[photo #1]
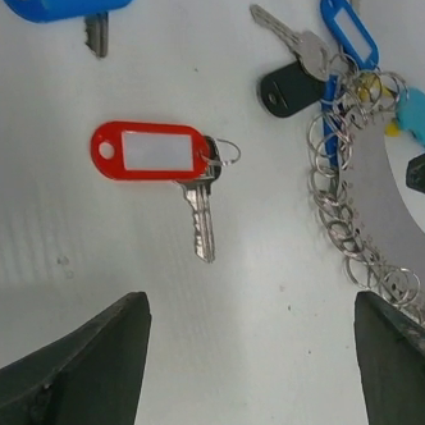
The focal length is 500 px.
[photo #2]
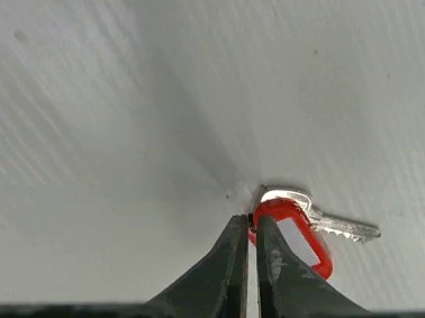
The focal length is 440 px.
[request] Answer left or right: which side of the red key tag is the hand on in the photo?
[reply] left
